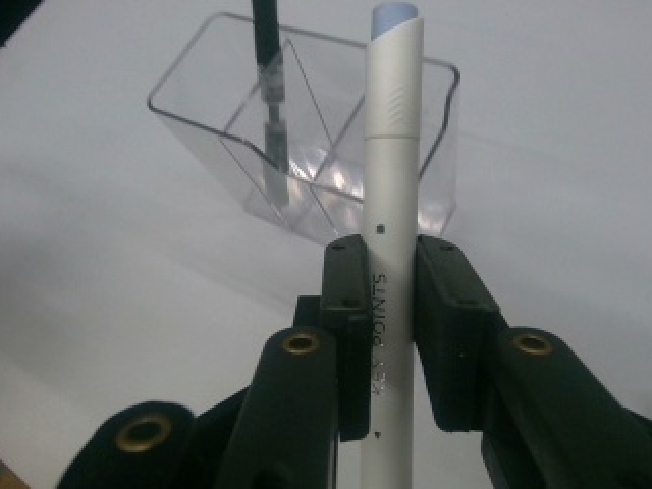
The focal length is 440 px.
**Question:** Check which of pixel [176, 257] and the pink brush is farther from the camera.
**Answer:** can't see any pink brush

**Question:** Find the white pen. Give the pixel, then the depth in metres.
**Answer:** [392, 184], 0.08 m

**Question:** Which is nearer in depth, pixel [422, 457] or pixel [542, 92]?
**Answer:** pixel [422, 457]

